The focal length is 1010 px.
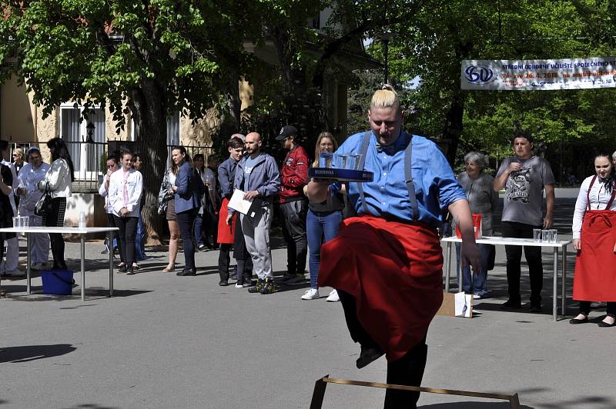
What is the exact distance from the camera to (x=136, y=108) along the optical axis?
69.5 feet

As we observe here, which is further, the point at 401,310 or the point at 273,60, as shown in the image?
the point at 273,60

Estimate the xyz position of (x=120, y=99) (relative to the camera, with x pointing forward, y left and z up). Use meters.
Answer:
(20.16, 3.74, 2.09)

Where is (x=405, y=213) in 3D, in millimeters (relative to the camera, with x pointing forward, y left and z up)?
(5266, -507, -46)

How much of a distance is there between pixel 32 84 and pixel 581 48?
32886 millimetres

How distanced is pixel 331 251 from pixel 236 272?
10.1 metres

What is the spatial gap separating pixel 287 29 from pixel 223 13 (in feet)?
12.2

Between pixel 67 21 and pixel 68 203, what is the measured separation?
4.96 m

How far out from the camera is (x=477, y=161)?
498 inches

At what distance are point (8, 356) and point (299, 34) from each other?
49.2 ft

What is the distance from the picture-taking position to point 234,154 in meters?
13.8

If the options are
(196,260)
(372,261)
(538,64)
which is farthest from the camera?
(538,64)

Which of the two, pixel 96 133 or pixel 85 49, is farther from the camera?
pixel 96 133

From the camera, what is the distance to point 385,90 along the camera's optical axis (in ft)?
17.8

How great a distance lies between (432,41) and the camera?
33.6 metres

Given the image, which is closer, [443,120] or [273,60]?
[273,60]

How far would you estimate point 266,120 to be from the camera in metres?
24.1

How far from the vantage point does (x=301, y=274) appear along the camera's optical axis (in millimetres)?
14539

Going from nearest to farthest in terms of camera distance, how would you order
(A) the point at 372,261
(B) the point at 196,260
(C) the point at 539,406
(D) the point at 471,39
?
(A) the point at 372,261
(C) the point at 539,406
(B) the point at 196,260
(D) the point at 471,39

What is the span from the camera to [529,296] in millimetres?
12750

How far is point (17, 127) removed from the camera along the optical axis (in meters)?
32.0

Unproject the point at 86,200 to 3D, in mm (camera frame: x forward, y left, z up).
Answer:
(22516, 4927, 94)

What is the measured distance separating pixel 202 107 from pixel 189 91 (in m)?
0.65
